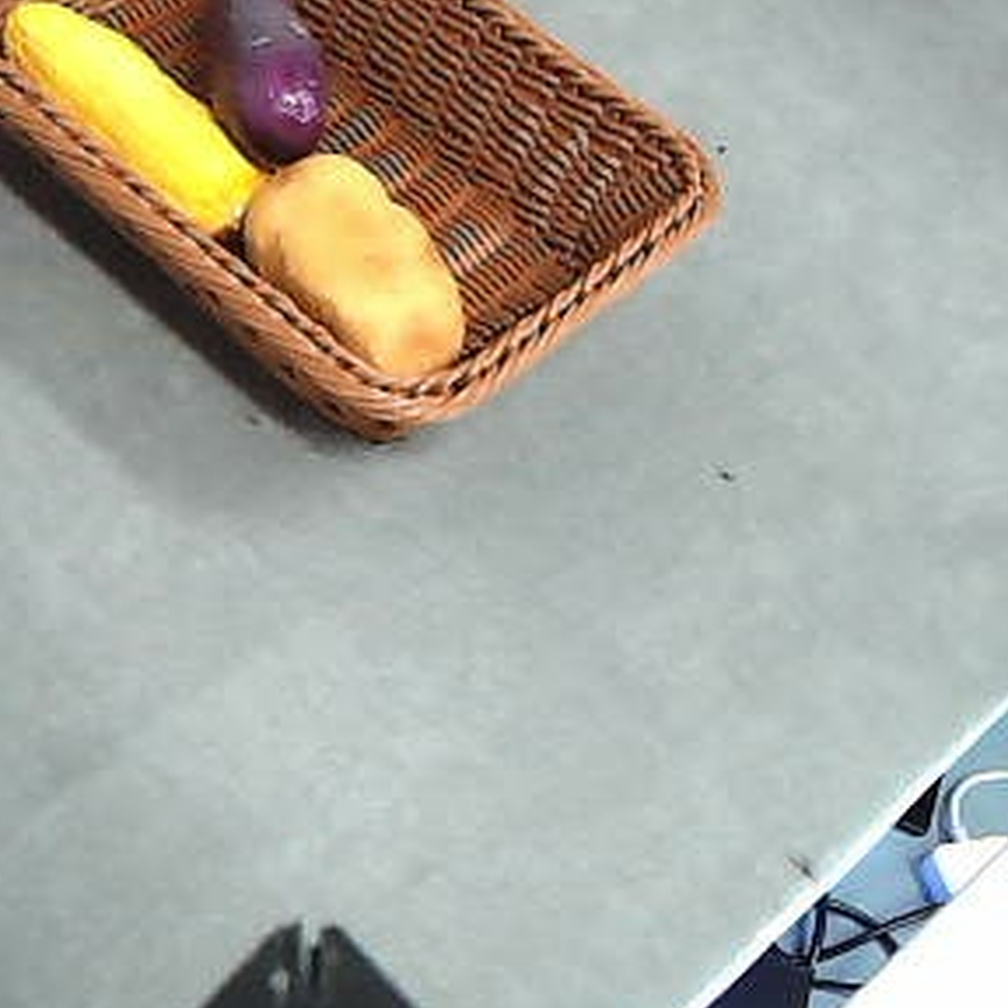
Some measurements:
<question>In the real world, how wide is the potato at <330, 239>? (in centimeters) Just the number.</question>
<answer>5.0</answer>
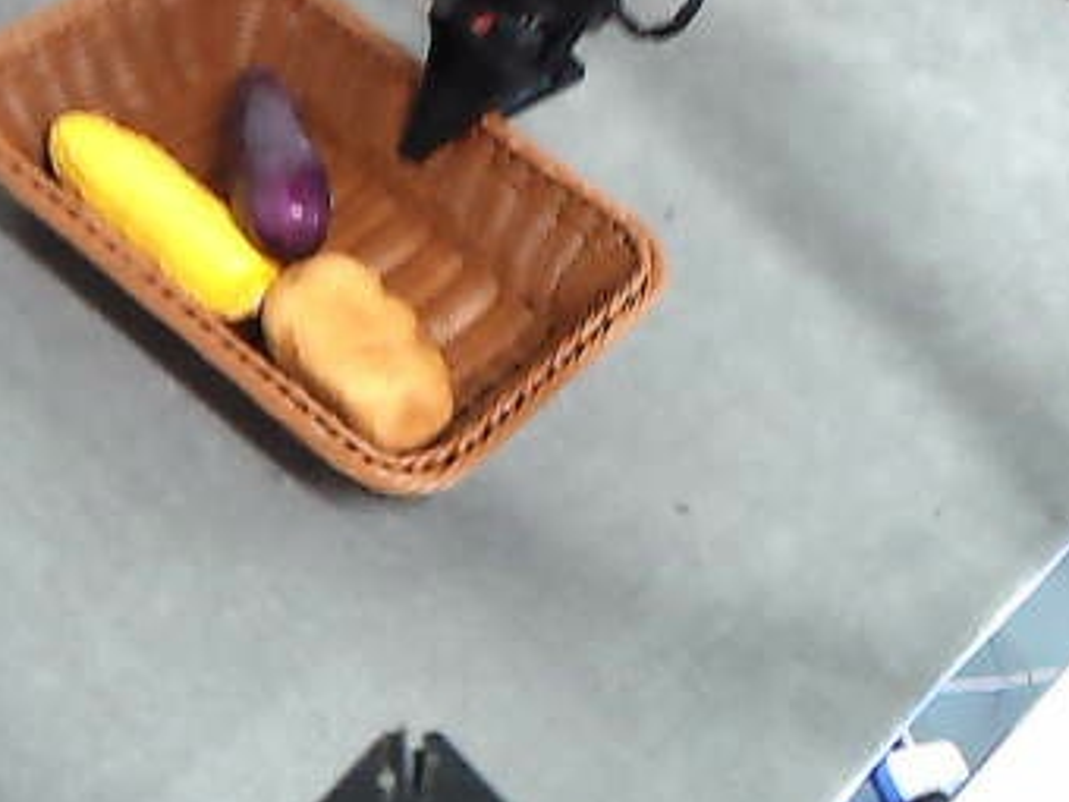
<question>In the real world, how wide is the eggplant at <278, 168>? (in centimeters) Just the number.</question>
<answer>3.8</answer>
